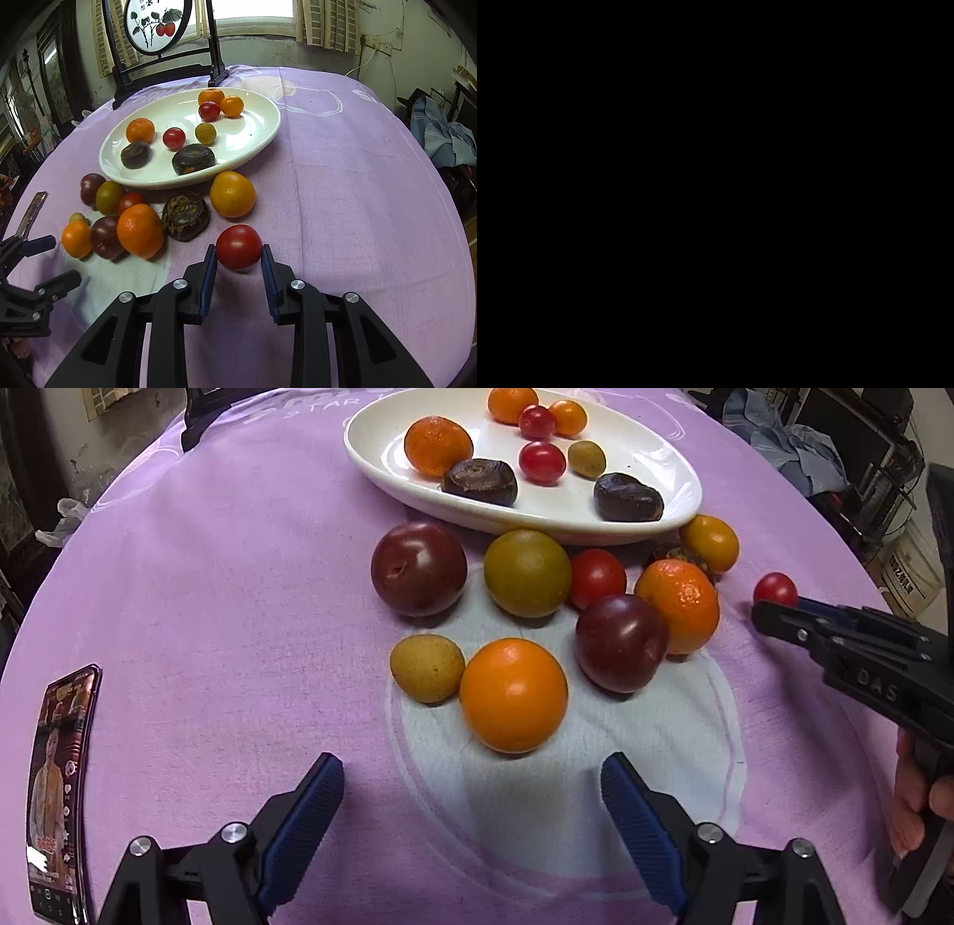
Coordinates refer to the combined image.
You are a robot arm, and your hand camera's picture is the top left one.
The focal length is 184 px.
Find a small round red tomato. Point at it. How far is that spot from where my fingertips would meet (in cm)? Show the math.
Where the fingertips would meet: at (240, 254), depth ≈ 12.9 cm
Small round red tomato: at (238, 246), depth ≈ 10.8 cm
Ahead = object depth - fingertip depth = 10.8 - 12.9 = -2.1 cm
Right of the fingertips ≈ -0.2 cm
Down from the fingertips ≈ -1.0 cm
Total distance = √(ahead² + right² + down²) = √((-2.1)² + (-0.2)² + (-1.0)²) = 2.3 cm
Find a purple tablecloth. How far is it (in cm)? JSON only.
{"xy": [357, 194], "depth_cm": 15.8}
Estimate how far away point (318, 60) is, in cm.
73.3
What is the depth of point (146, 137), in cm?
22.1
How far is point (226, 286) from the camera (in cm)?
12.2
